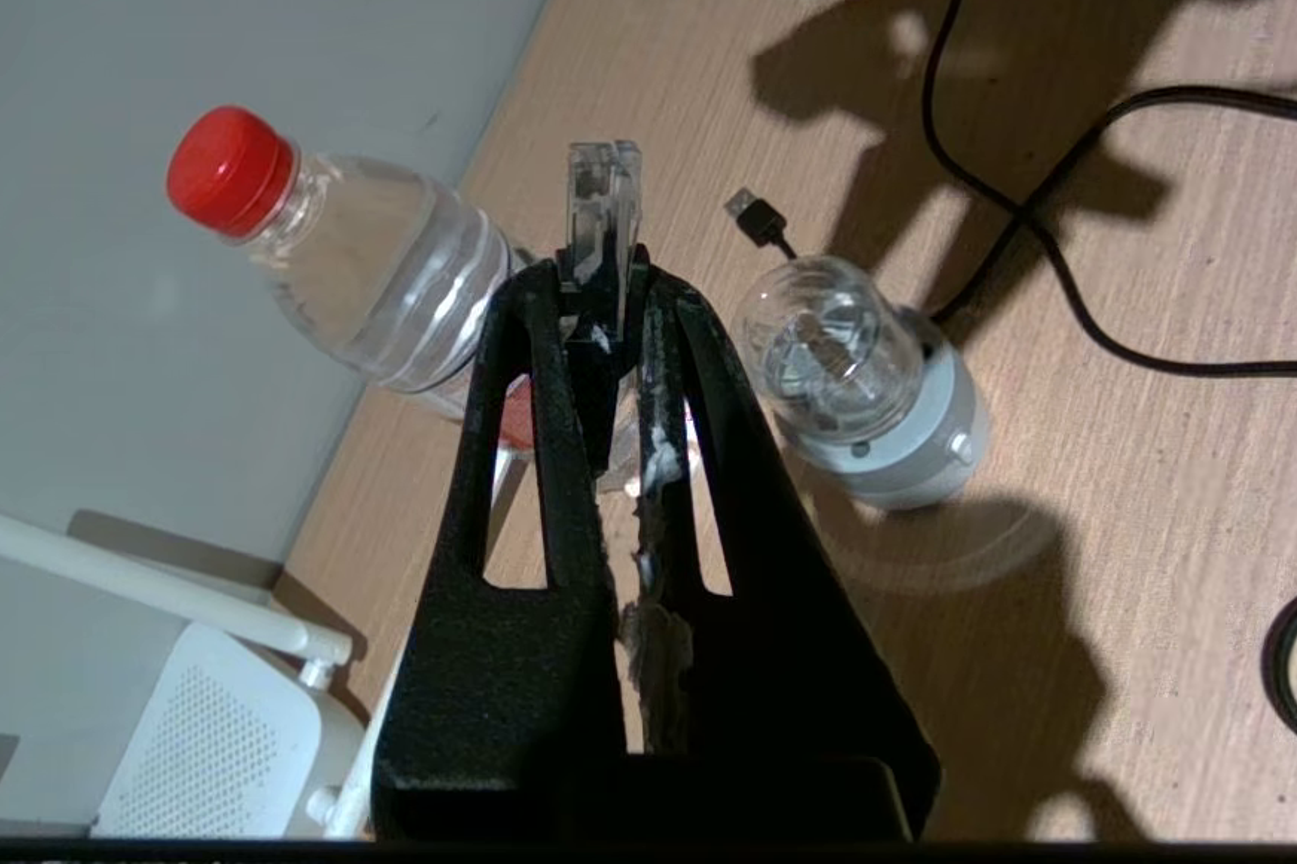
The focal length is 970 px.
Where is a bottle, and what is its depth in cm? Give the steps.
Pixel: (383, 259)
Edge pixels: (298, 328), (374, 160)
Size in pixels = sqrt((374 - 298)^2 + (328 - 160)^2) = 184 px
Actual size ≈ 5.4 cm
Distance from the camera = focal length * actual size / size in pixels = 970 * 5.4 / 184 = 28.5 cm
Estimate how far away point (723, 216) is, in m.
0.43
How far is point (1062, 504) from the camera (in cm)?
29.6
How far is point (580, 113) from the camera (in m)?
0.53
